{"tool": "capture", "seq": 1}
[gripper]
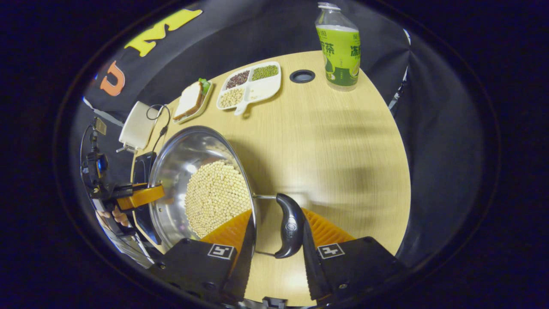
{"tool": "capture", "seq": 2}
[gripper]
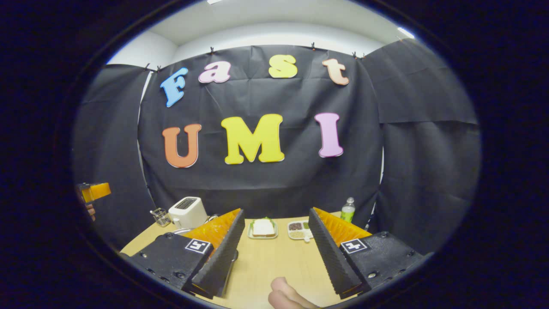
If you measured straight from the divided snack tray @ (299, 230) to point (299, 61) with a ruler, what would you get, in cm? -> ~122.5 centimeters
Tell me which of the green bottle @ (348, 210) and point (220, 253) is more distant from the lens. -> the green bottle @ (348, 210)
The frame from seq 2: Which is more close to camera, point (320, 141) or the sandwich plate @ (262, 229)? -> the sandwich plate @ (262, 229)
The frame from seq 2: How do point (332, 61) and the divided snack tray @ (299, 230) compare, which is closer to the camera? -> the divided snack tray @ (299, 230)
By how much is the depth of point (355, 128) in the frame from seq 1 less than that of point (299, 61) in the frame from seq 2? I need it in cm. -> 59.0 centimeters
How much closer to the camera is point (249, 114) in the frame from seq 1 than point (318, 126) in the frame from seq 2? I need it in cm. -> 57.0 centimeters
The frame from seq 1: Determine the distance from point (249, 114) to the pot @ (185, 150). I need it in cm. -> ~15.0 centimeters
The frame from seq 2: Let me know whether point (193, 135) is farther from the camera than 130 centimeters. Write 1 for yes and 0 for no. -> 0
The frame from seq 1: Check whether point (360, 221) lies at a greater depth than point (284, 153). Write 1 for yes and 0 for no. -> 0
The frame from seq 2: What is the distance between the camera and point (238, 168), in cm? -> ~81.5 centimeters
